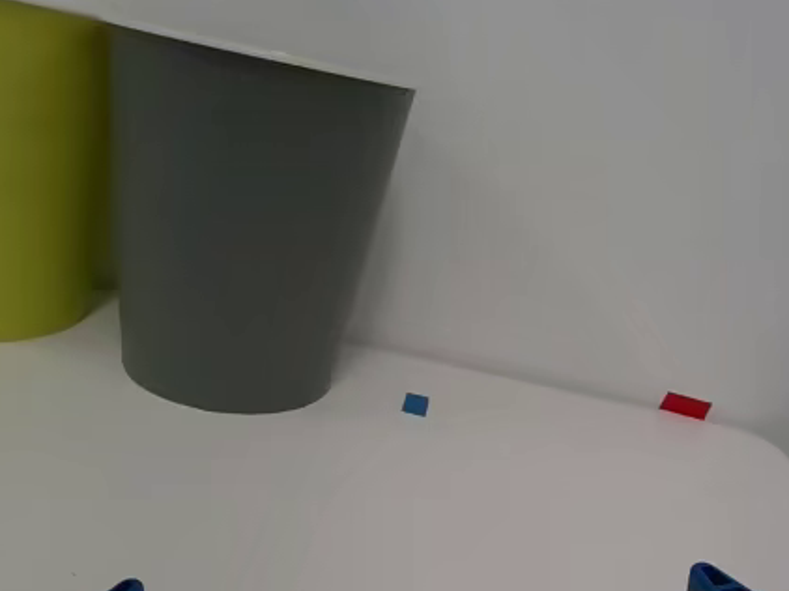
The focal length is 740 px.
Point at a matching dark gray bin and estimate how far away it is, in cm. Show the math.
Position in the image: (243, 227)
Endpoints: (115, 207), (363, 261)
Span in the image = sqrt((363 - 115)**2 + (261 - 207)**2) = 254 px
Actual span ~ 16.4 cm
Distance = focal length * actual span / span in the image = 740 * 16.4 / 254 = 47.8 cm
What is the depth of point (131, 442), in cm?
44.0
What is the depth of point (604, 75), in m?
0.57
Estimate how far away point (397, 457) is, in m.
0.50
